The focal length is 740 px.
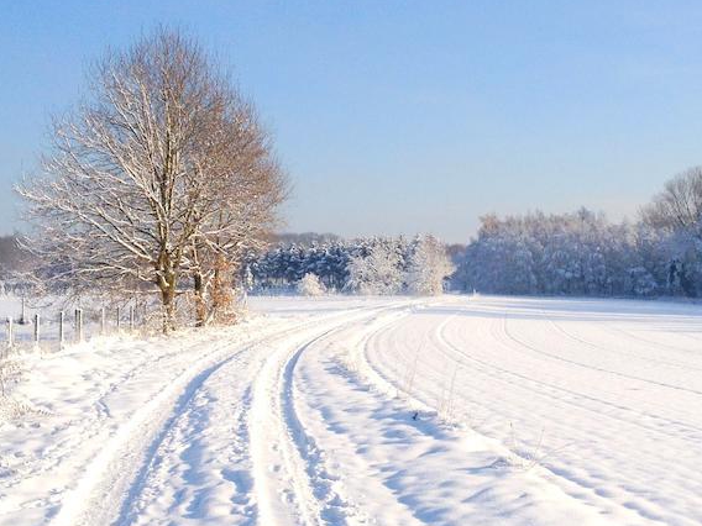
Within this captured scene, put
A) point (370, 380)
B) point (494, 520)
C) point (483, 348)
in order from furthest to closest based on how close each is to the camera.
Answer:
point (483, 348) → point (370, 380) → point (494, 520)

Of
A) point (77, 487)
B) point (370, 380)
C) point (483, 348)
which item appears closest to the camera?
point (77, 487)

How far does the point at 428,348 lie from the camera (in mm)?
23796

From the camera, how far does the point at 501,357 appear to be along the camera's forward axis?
21353mm

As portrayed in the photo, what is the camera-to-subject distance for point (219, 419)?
1065 centimetres

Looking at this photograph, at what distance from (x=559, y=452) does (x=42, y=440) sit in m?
6.28

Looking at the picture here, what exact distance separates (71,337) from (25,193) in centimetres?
541

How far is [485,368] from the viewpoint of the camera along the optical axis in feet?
60.0

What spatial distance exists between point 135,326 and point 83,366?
9730 mm

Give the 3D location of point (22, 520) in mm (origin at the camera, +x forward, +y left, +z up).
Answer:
(6378, 2627, -2096)

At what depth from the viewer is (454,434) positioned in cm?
949

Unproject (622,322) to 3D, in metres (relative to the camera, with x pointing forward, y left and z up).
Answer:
(40.45, -15.51, -3.45)

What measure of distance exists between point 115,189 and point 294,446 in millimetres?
19977

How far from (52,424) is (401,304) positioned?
52.6 metres

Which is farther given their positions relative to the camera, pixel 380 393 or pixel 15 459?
pixel 380 393

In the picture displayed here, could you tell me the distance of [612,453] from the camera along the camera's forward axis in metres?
8.42

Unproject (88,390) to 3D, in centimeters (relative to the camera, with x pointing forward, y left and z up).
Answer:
(1355, 451, -224)

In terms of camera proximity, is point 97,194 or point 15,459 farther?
point 97,194

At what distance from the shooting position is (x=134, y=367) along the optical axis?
1711 centimetres

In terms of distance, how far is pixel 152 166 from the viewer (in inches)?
1091

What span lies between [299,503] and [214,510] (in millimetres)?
718

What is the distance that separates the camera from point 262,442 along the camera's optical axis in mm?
9075

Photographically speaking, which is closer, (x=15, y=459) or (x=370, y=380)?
(x=15, y=459)
